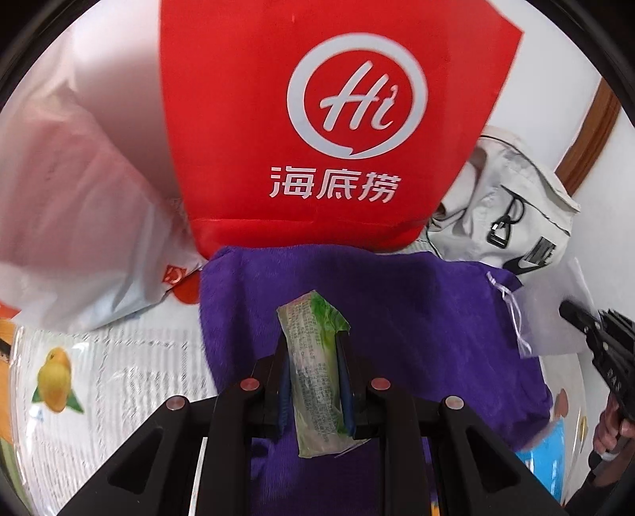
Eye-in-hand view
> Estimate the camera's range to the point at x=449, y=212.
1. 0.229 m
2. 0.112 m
1.
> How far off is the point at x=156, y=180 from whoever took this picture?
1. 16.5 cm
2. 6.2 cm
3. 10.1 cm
1.
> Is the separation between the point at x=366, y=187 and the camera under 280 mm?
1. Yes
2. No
1.
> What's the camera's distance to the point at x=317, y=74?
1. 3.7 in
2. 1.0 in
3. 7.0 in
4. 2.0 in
1.
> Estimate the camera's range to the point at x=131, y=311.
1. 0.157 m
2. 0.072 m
1.
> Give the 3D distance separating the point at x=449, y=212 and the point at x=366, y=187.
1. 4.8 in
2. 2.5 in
1.
